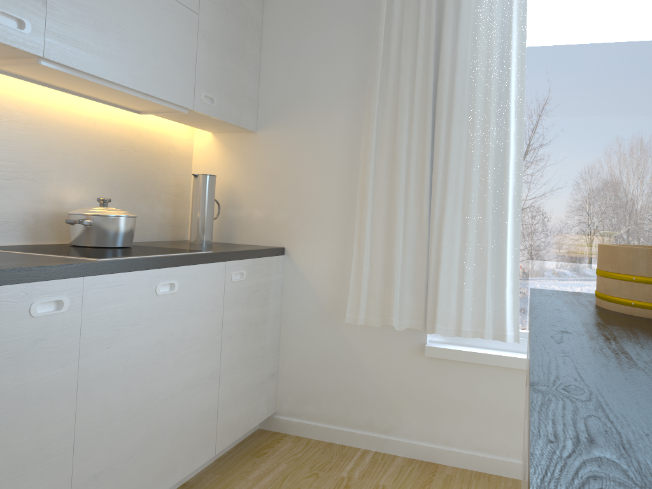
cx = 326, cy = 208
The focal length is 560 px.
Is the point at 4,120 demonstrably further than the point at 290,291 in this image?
No

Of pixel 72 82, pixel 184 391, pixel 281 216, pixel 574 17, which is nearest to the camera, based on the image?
pixel 72 82

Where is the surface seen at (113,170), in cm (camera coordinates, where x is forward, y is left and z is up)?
(255, 96, 17)

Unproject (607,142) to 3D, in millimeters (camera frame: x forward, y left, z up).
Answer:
(2514, -1257, 297)

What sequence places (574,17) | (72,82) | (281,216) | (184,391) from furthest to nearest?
(281,216) > (574,17) > (184,391) > (72,82)

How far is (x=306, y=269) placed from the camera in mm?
2884

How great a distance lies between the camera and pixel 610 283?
3.92ft

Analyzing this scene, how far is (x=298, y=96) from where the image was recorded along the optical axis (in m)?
2.93

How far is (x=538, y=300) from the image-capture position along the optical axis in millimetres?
1295

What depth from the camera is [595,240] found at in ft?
8.26

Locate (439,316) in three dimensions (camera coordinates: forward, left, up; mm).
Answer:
(2497, -504, -478)

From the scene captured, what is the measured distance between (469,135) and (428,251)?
1.83 ft

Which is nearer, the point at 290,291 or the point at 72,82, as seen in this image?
the point at 72,82

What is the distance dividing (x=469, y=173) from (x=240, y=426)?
154 centimetres

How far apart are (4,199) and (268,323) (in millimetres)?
1297

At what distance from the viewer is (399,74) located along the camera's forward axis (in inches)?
105

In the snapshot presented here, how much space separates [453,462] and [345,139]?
1.61 m

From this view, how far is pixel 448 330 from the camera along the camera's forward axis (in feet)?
8.20

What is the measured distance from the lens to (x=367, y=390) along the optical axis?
9.04 ft

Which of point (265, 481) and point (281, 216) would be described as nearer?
point (265, 481)

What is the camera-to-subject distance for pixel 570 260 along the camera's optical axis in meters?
2.55

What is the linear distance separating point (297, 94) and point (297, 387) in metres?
1.51

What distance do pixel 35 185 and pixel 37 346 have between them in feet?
2.93
